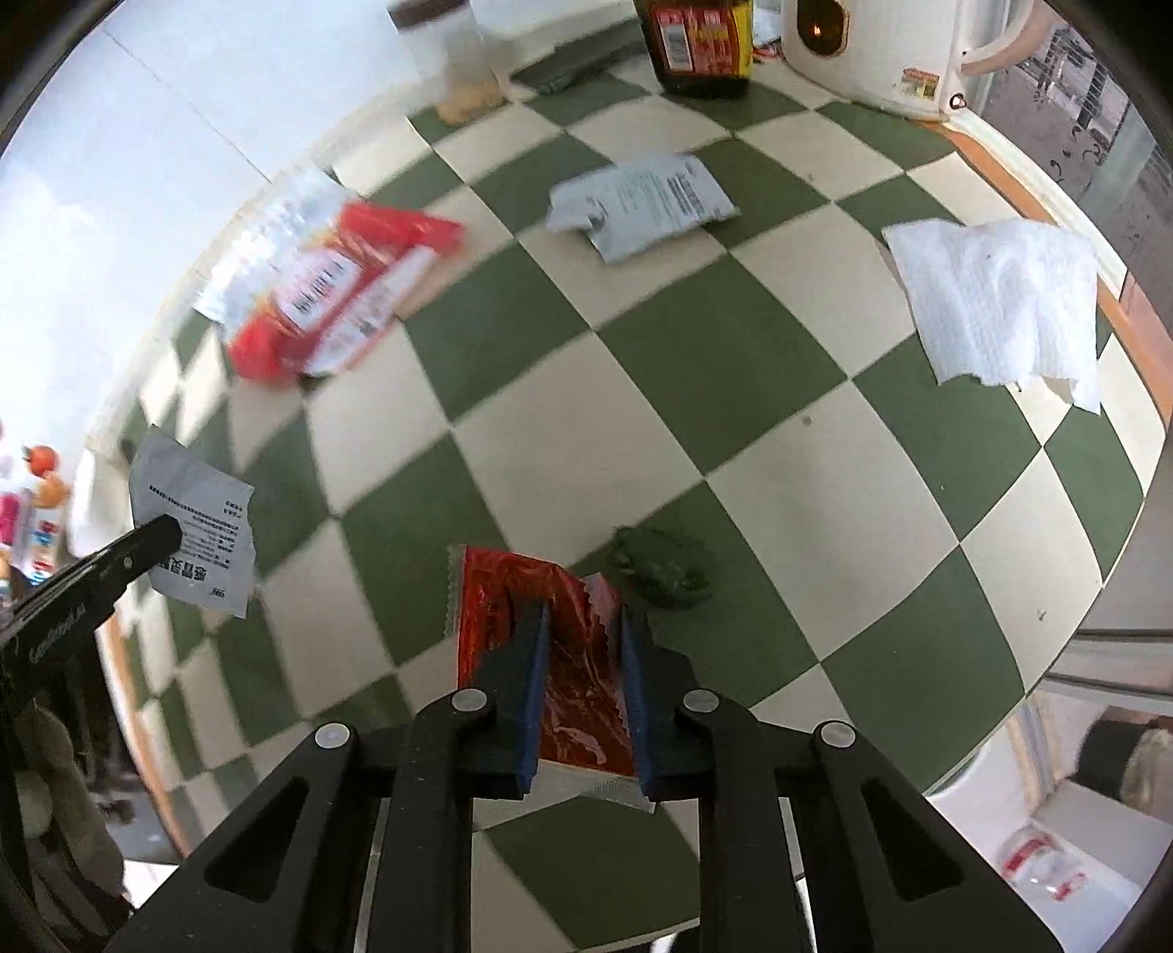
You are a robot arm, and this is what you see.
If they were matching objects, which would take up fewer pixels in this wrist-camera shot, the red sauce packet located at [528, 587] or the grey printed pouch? the grey printed pouch
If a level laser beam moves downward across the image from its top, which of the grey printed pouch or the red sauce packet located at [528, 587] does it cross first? the grey printed pouch
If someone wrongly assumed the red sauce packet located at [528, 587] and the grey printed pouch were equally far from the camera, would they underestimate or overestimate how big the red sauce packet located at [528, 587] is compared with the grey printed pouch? overestimate
